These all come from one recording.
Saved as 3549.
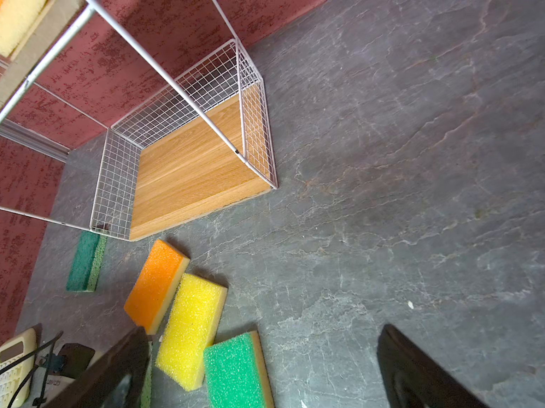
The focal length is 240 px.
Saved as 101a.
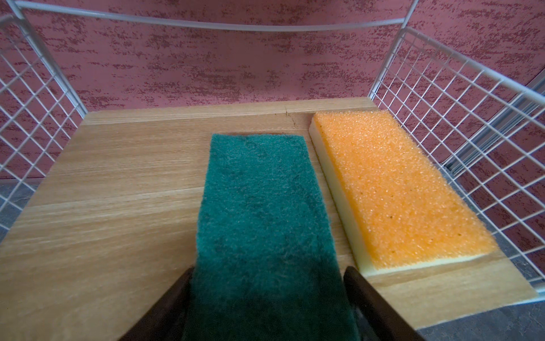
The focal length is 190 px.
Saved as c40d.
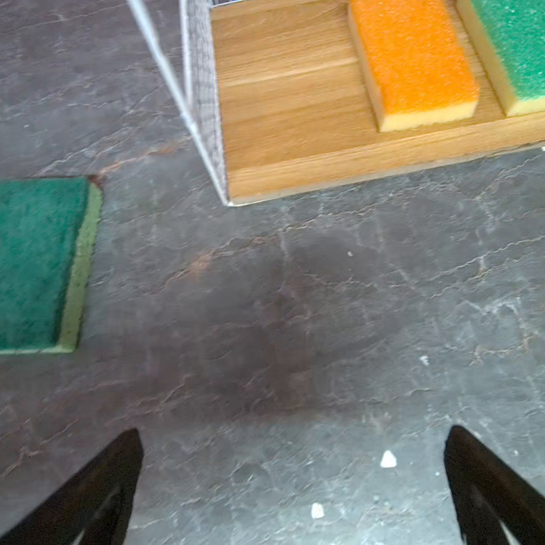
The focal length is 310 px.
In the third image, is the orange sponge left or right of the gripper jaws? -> Right.
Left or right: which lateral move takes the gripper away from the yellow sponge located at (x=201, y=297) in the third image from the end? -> Right.
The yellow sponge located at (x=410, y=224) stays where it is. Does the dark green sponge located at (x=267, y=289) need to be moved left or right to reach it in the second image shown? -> Right.
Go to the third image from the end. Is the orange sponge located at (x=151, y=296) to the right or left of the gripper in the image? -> Left.
